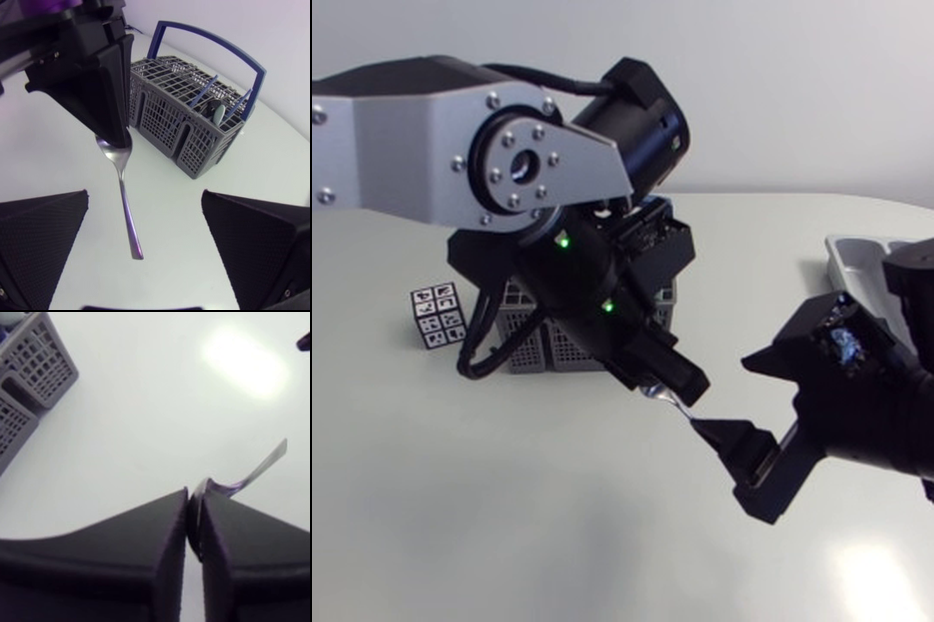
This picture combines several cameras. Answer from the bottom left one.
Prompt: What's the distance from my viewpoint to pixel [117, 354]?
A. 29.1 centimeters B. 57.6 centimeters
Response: A

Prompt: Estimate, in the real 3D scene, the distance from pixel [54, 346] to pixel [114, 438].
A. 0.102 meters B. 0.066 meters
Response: A

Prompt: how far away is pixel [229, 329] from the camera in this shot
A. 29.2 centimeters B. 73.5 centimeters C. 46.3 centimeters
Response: A

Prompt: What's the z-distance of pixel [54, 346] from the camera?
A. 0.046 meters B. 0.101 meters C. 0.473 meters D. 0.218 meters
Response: D

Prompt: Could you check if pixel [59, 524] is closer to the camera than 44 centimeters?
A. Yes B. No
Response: A

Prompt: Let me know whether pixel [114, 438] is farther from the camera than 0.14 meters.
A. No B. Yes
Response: B

